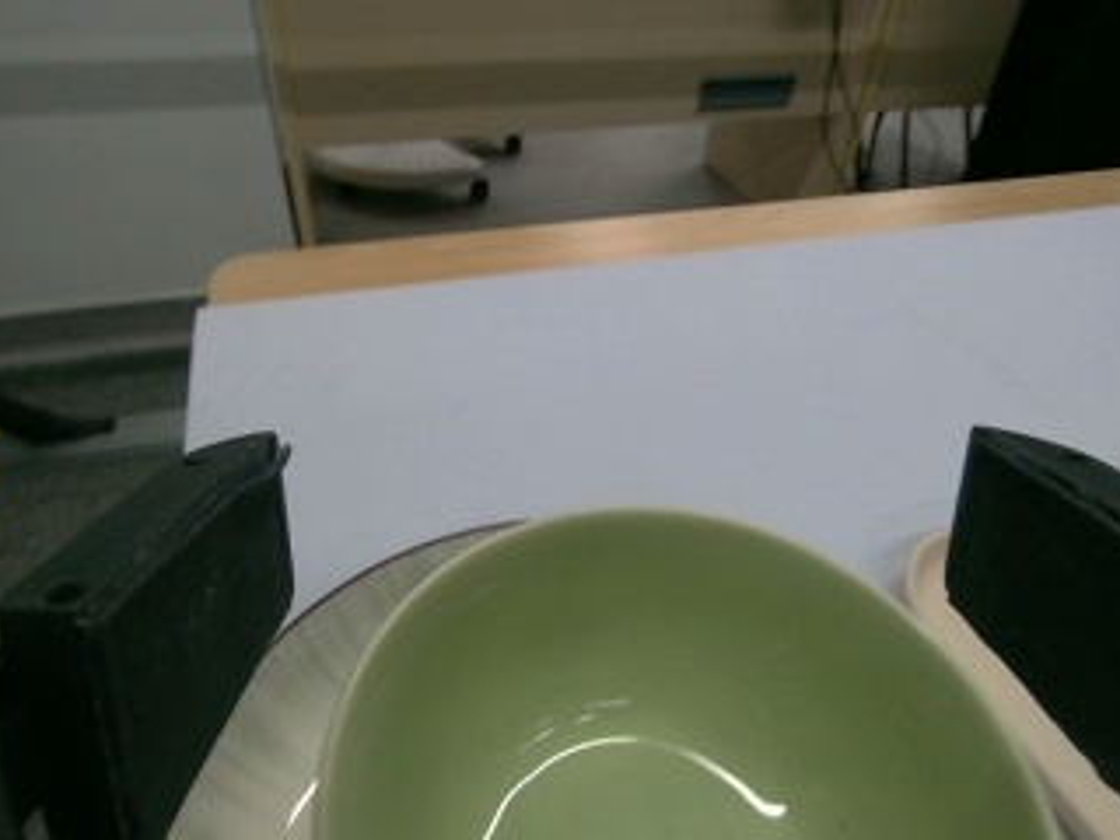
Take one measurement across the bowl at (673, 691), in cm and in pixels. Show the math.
True size ≈ 11.7 cm
Edge pixels: (358, 675), (964, 675)
Size in the image = 964 − 358 = 606 px
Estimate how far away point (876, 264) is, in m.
0.435
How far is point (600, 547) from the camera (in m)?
0.174
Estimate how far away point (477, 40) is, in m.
1.288
